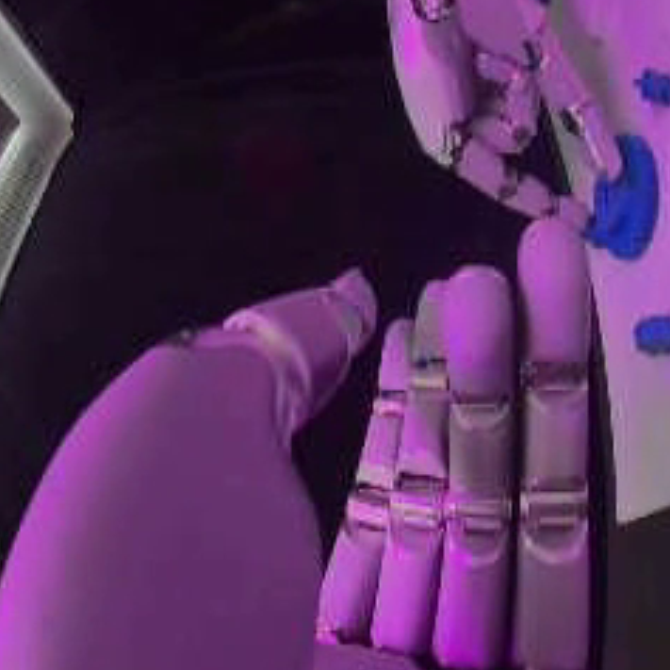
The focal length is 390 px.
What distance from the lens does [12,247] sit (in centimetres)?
97.8

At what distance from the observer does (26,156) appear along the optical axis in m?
1.037

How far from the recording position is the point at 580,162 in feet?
0.774

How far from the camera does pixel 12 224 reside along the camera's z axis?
0.983m
